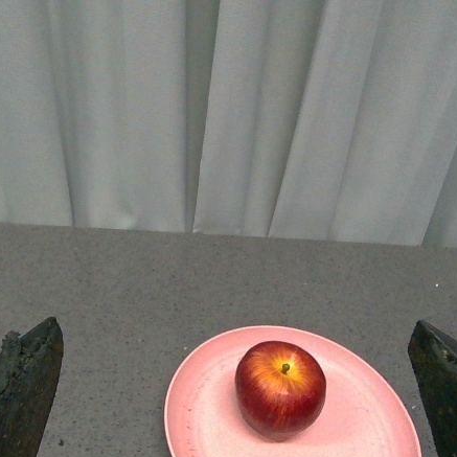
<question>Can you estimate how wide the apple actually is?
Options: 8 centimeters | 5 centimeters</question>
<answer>8 centimeters</answer>
